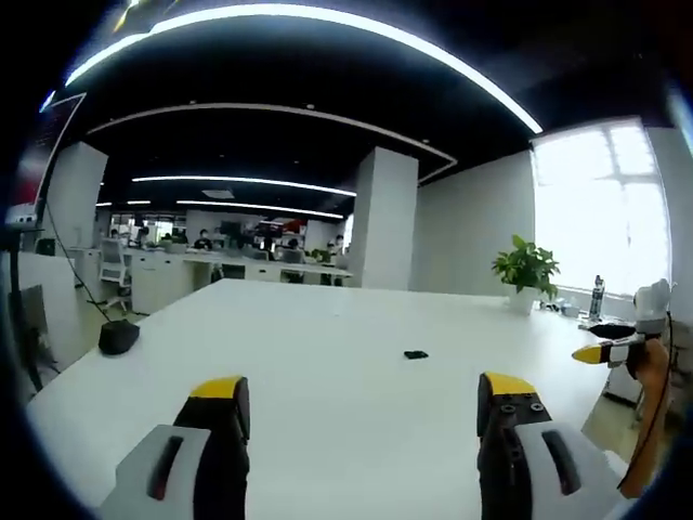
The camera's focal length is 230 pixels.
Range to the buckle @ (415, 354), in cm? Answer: It's about 38.1 centimetres away.
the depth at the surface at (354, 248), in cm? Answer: Maybe 335.3 centimetres.
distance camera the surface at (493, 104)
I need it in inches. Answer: I'd say 63.1 inches.
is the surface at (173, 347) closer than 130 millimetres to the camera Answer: no
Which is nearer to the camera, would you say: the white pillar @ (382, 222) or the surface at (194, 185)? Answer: That would be the white pillar @ (382, 222).
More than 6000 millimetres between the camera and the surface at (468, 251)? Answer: no
